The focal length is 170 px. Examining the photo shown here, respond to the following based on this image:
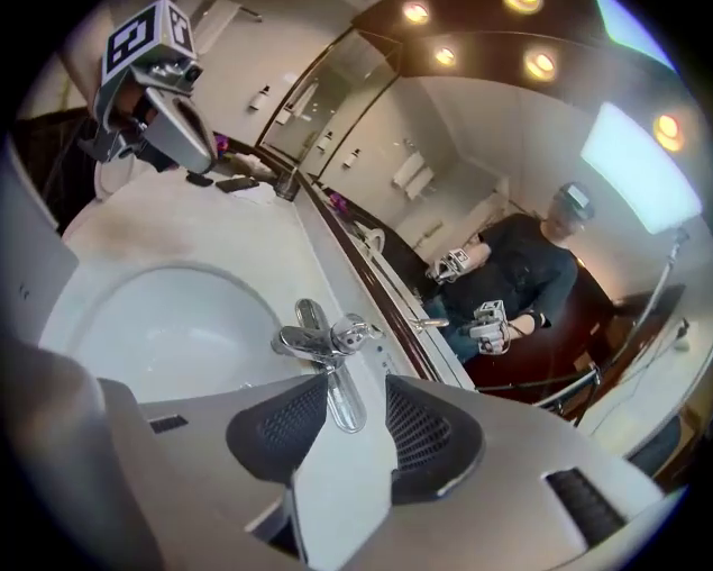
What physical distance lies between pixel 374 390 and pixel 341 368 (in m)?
0.083

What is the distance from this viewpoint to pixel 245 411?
5.5 centimetres

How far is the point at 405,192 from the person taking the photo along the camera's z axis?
1.582 meters

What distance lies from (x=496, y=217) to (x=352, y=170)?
1596 millimetres

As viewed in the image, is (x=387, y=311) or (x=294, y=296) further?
(x=294, y=296)

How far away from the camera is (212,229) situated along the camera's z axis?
323 mm

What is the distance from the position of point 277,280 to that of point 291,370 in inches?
7.87

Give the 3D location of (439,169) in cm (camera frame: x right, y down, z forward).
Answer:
(88.4, -124.9, 150.4)

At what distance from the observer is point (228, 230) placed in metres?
0.358

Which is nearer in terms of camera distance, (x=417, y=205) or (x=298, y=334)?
(x=298, y=334)

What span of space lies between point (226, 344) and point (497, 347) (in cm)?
64.4

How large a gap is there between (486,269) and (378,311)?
74.0 cm

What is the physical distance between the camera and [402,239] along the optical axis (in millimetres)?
1880

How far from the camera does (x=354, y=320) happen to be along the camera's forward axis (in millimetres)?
245

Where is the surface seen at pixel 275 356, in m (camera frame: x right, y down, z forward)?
(-0.132, 0.116, 0.250)

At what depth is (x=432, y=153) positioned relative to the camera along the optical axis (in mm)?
1358

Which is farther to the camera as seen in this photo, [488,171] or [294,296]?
[488,171]

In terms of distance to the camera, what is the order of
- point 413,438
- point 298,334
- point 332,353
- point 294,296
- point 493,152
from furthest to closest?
1. point 493,152
2. point 294,296
3. point 332,353
4. point 298,334
5. point 413,438

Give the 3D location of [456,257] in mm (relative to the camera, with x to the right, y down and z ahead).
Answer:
(400, -112, 618)

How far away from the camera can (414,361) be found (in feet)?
0.862

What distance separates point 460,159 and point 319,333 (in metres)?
2.279

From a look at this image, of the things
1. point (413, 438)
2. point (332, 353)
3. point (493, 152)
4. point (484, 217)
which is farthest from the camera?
point (484, 217)

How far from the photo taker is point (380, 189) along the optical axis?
4.841ft
